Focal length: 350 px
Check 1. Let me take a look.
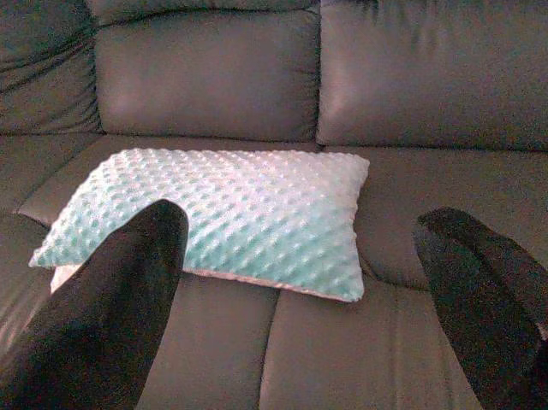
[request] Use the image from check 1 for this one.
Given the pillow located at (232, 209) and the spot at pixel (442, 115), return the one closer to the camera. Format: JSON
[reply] {"estimate": "pillow located at (232, 209)"}
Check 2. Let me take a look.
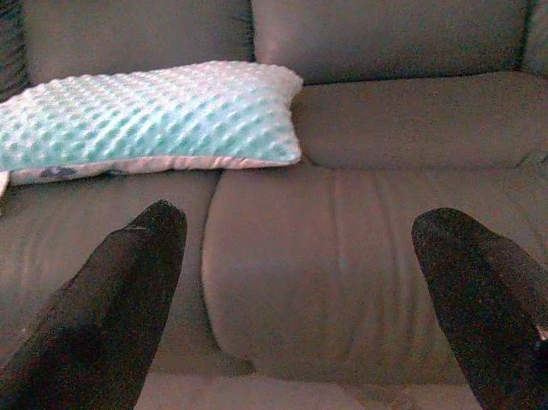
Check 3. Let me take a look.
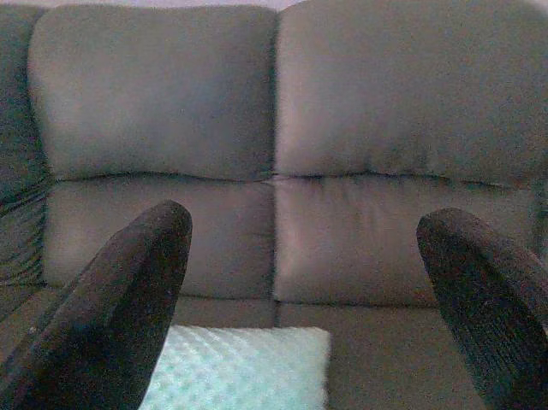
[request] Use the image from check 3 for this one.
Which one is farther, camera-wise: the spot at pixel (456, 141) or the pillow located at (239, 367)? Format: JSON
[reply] {"estimate": "spot at pixel (456, 141)"}
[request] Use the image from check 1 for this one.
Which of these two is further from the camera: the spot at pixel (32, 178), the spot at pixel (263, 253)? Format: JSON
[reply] {"estimate": "spot at pixel (32, 178)"}
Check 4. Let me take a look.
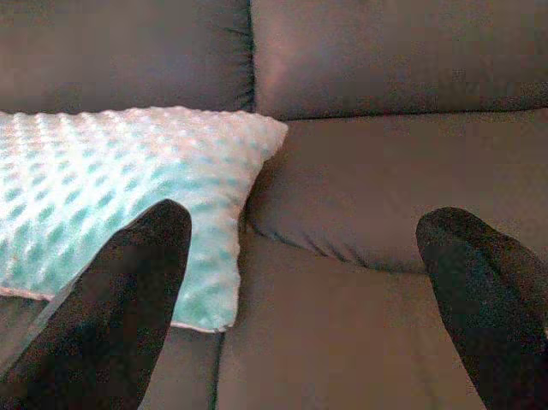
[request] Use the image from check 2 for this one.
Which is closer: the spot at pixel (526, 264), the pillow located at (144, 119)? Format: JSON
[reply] {"estimate": "spot at pixel (526, 264)"}
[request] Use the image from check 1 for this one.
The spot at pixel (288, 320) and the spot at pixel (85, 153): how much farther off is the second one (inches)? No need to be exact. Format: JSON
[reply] {"estimate_in": 15}
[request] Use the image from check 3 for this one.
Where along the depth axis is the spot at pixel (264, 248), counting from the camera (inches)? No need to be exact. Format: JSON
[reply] {"estimate_in": 29}
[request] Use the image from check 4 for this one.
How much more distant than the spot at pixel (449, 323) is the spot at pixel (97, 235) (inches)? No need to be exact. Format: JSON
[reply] {"estimate_in": 6}
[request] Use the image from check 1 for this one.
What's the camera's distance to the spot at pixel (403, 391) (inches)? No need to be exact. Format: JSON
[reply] {"estimate_in": 14}
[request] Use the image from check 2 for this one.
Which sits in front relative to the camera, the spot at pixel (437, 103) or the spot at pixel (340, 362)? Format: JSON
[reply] {"estimate": "spot at pixel (340, 362)"}
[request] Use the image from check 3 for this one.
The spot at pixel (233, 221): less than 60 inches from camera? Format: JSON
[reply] {"estimate": true}
